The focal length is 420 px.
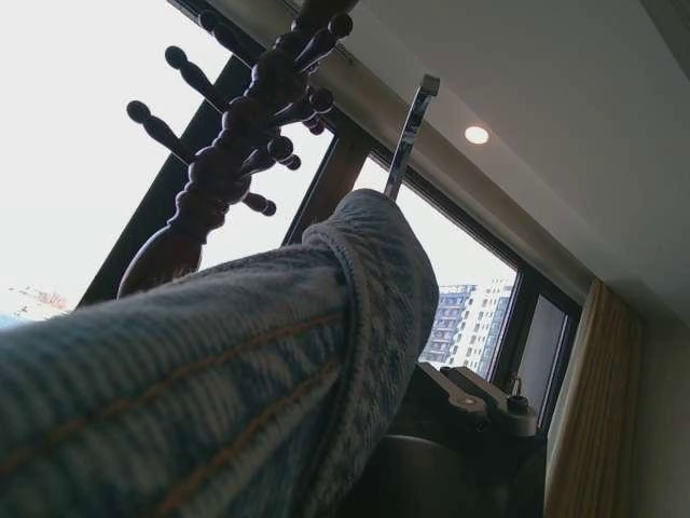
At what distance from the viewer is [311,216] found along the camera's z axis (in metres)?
1.59
